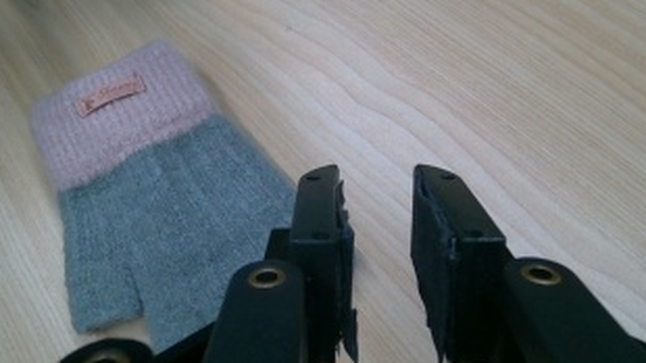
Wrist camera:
the pink cuff at pixel (126, 107) maximum length ... 7.7 cm.
depth at the pink cuff at pixel (126, 107) ... 20.9 cm.
